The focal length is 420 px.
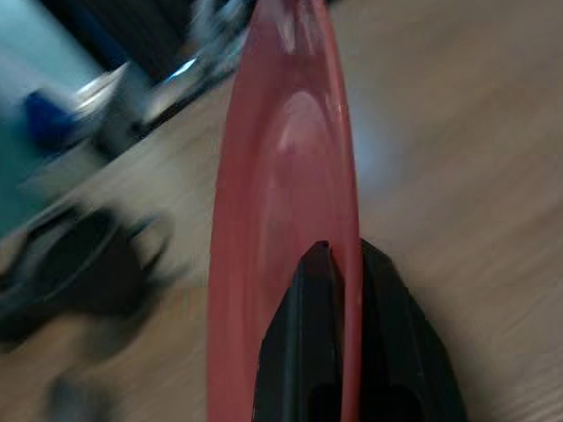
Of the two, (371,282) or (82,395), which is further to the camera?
(82,395)

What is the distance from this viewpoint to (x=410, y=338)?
0.070m

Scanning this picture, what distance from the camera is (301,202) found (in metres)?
0.151

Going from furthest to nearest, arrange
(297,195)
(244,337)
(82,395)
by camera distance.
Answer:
1. (82,395)
2. (244,337)
3. (297,195)

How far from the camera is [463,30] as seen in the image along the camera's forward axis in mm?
371

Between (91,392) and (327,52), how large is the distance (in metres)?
0.284

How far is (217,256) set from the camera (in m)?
0.222

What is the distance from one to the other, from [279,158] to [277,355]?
4.44 inches

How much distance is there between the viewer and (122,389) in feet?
0.896

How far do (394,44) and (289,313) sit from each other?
0.418m

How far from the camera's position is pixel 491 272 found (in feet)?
0.613

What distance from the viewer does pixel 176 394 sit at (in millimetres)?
243

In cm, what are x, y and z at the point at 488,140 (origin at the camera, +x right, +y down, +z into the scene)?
(12.4, -4.2, 24.9)

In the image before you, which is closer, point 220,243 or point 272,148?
point 272,148

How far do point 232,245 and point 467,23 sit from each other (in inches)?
12.34

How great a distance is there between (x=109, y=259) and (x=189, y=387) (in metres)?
0.112

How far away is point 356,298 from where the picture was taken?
0.071m

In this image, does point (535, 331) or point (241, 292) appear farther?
point (241, 292)

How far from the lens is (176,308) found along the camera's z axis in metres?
0.305

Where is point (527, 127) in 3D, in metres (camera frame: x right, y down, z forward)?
(0.142, -0.049, 0.240)

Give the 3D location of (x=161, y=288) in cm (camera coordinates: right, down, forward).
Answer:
(-9.4, 6.1, 33.5)

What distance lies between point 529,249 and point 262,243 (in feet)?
0.391

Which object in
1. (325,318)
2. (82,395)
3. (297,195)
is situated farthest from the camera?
(82,395)
